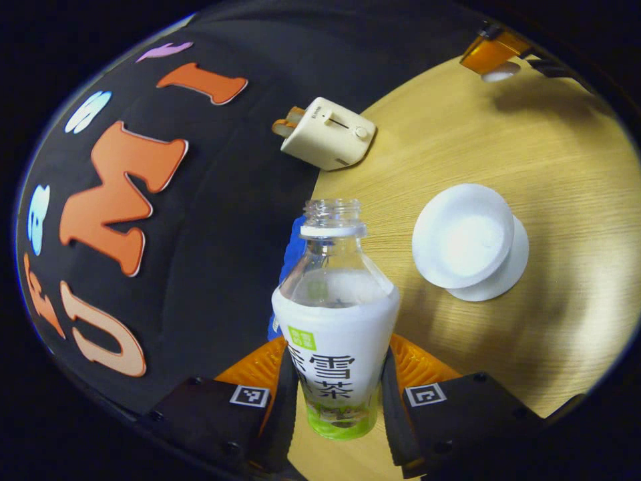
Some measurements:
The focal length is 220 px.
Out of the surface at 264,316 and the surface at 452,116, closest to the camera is the surface at 452,116.
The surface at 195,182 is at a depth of 47 cm.
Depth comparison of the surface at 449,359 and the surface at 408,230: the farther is the surface at 408,230.
